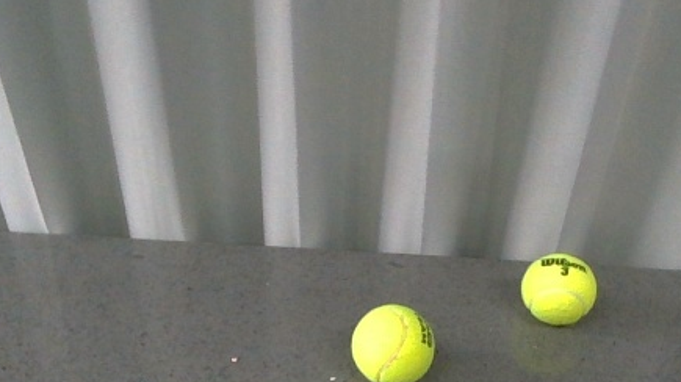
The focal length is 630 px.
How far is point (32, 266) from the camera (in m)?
0.652
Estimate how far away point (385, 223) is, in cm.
71.2
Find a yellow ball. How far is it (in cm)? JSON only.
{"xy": [558, 284], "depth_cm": 57.5}
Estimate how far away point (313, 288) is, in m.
0.641
